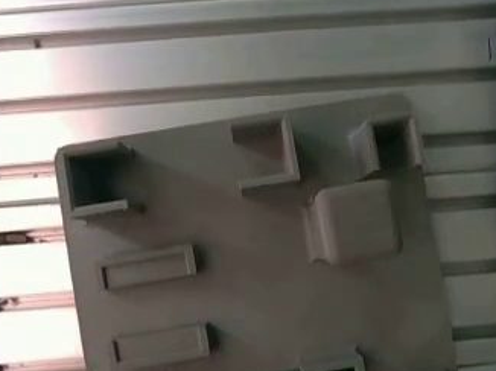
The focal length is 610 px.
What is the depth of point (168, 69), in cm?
36.9
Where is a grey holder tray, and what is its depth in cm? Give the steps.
Pixel: (254, 260)
Endpoints: (80, 321), (437, 262)
Size in the image = √((437 − 80)² + (321 − 262)²) = 362 px
Physical size ≈ 21.5 cm
Distance from the camera = focal length × physical size / size in the image = 610 × 21.5 / 362 = 36.2 cm
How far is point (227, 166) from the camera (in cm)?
36.0
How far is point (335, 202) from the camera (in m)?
0.223
